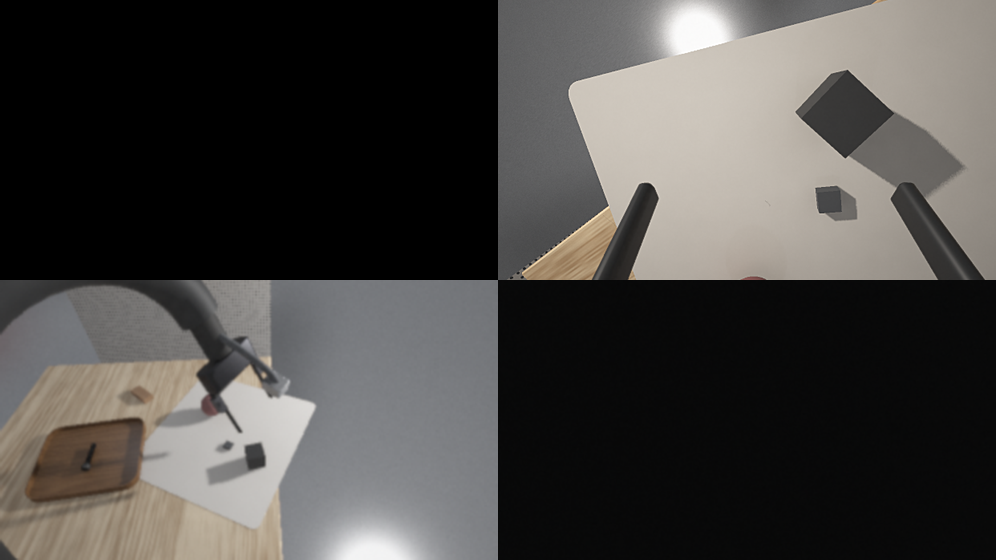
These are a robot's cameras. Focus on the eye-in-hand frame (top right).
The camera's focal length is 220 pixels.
depth gap the point at 559,151 vs the point at 646,264 - 88 centimetres.
3D distance between the point at 585,212 and the block near 844,112 - 145 centimetres.
depth of the block near 844,112 - 14 centimetres.
farther object (the point at 624,43 | the point at 853,241) - The point at 624,43.
lens-to-point at 941,1 distance - 15 centimetres.
farther item, the point at 839,169 vs the point at 585,212 - The point at 585,212.
the point at 941,1 ↔ the point at 839,169 distance - 13 centimetres.
